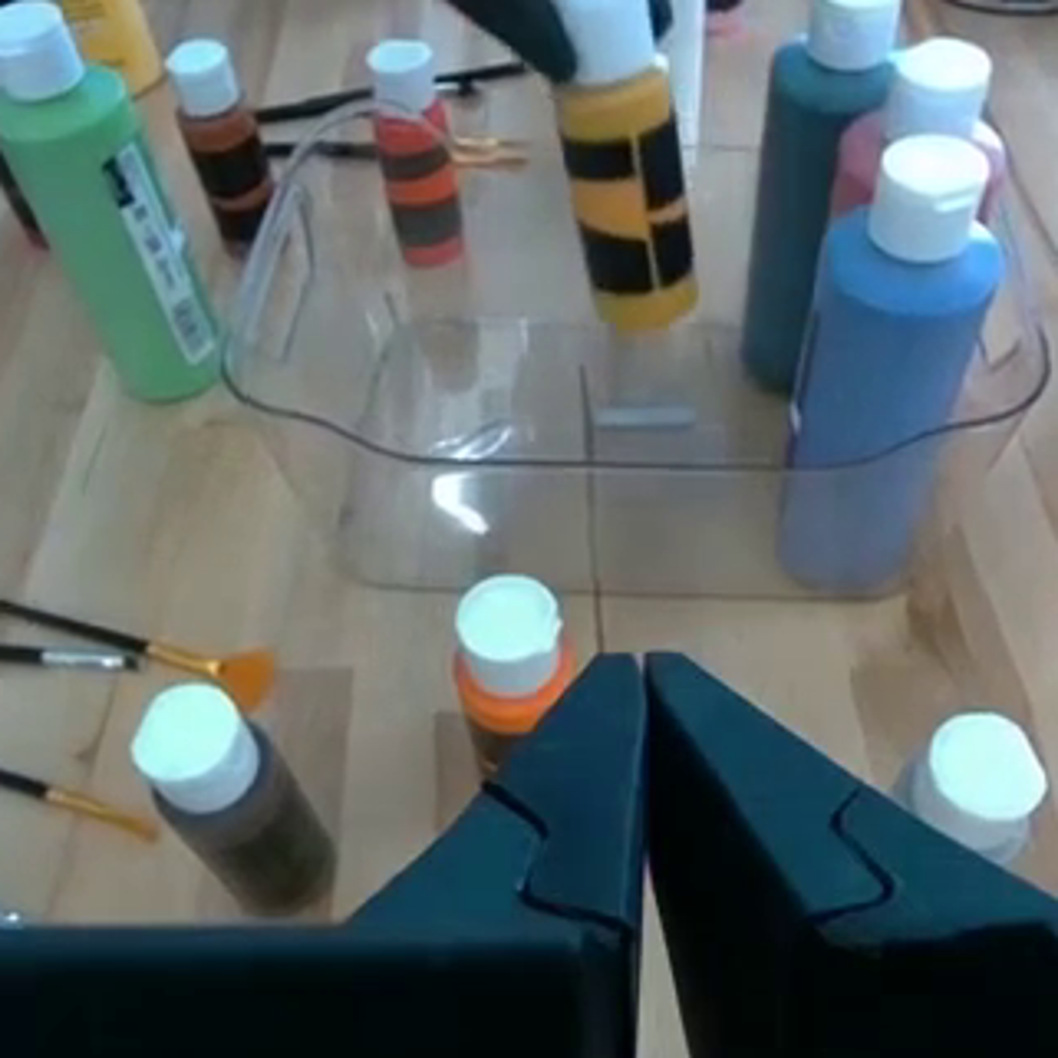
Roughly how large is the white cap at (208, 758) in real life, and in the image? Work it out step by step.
Real size ≈ 3.2 cm
Opposite edges: (151, 702), (242, 792)
Apparent size = √((242 - 151)² + (792 - 702)²) = 128 px
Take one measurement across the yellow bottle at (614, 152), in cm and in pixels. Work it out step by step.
Real size ≈ 3.2 cm
Opposite edges: (563, 161), (677, 142)
Apparent size = √((677 - 563)² + (161 - 142)²) = 116 px
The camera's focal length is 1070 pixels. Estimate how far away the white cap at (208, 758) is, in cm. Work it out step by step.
Depth = focal length × real size / apparent size = 1070 × 3.2 / 128 = 26.8 cm
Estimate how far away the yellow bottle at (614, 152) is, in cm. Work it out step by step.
Depth = focal length × real size / apparent size = 1070 × 3.2 / 116 = 29.5 cm
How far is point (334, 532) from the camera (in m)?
0.390
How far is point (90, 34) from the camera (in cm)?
59.4
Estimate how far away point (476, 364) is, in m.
0.477
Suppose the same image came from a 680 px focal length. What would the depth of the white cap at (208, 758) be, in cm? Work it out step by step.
Depth = focal length × real size / apparent size = 680 × 3.2 / 128 = 17.0 cm
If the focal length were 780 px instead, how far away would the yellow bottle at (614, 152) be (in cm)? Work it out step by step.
Depth = focal length × real size / apparent size = 780 × 3.2 / 116 = 21.5 cm
